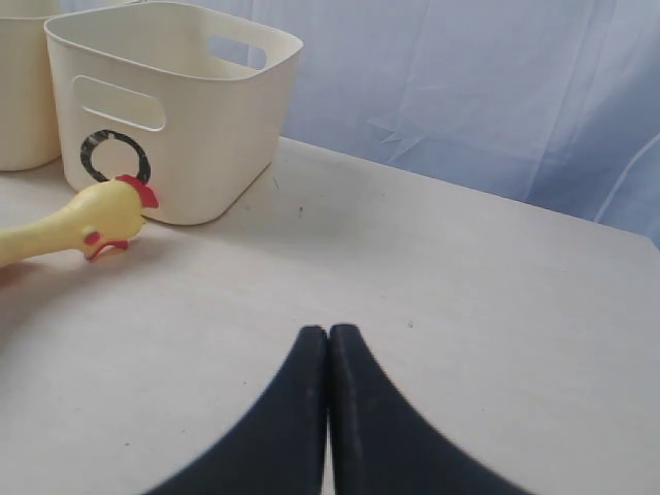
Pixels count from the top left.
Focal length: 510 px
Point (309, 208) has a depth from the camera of 21.1in.
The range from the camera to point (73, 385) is 11.8in.
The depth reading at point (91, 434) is 10.9in.
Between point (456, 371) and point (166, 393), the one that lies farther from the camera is point (456, 371).
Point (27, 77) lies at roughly 17.5in from the camera.
